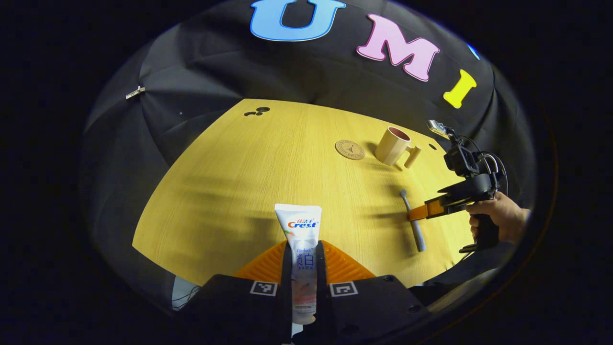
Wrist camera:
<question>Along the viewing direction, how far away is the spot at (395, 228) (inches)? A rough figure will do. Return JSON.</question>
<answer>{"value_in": 11}</answer>
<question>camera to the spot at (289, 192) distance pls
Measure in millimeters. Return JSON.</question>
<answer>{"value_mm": 294}</answer>
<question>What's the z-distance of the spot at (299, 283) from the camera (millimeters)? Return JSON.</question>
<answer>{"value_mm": 92}</answer>
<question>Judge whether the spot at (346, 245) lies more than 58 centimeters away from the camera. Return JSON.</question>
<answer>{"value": false}</answer>
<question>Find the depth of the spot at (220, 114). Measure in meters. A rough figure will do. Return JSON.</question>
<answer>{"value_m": 0.58}</answer>
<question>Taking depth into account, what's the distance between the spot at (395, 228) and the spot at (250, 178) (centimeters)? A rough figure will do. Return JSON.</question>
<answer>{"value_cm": 33}</answer>
